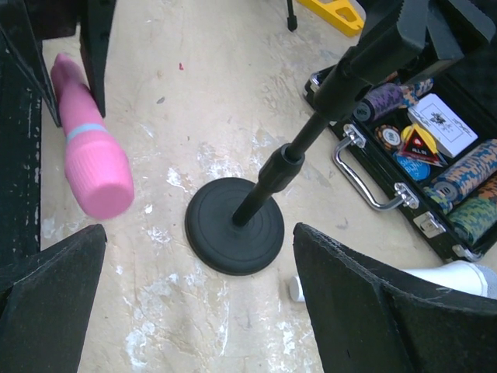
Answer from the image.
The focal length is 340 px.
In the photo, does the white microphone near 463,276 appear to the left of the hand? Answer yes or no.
No
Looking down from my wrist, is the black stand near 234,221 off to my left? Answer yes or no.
No
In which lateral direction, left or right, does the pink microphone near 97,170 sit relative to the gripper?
left
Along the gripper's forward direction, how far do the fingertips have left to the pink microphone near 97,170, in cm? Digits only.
8
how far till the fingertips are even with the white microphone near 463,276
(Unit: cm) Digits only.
9
